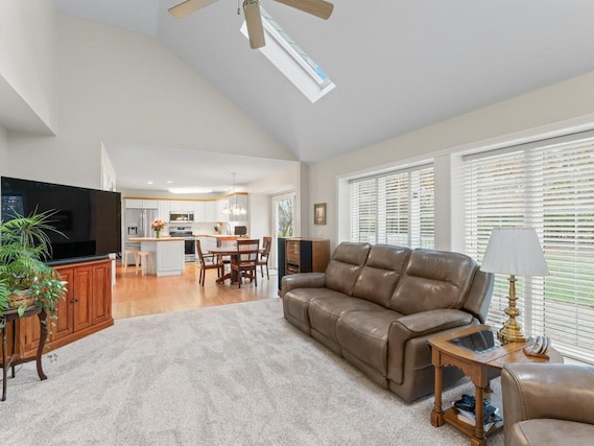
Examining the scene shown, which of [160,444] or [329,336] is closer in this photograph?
[160,444]

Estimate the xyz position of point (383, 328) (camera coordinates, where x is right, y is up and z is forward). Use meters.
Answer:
(0.67, -0.81, 2.30)

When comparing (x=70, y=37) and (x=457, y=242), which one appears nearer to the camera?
(x=457, y=242)

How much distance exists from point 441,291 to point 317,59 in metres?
2.70

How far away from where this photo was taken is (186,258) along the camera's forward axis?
994 centimetres

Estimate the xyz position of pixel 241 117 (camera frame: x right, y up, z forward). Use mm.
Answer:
(-902, 1736, 5022)

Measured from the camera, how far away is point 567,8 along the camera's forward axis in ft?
6.05

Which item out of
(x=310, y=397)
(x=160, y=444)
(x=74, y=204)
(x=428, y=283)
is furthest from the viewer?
(x=74, y=204)

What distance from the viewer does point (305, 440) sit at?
176 centimetres

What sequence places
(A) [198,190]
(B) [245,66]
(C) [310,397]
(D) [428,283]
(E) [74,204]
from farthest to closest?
1. (A) [198,190]
2. (B) [245,66]
3. (E) [74,204]
4. (D) [428,283]
5. (C) [310,397]

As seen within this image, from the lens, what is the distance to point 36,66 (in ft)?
10.0

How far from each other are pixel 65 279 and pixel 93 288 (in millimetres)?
387

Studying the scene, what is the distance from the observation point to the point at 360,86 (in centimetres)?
334

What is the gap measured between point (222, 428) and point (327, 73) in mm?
3452

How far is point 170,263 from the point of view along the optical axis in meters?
7.52

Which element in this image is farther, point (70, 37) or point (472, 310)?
point (70, 37)

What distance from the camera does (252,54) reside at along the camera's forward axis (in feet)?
12.4

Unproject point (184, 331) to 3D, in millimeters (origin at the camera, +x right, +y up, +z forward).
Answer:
(-1307, -1265, 3582)

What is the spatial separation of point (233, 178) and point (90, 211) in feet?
13.7

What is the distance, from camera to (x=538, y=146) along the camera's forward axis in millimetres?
2527

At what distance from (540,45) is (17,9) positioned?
4.11 m

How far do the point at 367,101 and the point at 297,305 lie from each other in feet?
8.15

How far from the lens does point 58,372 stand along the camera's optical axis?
8.82 feet
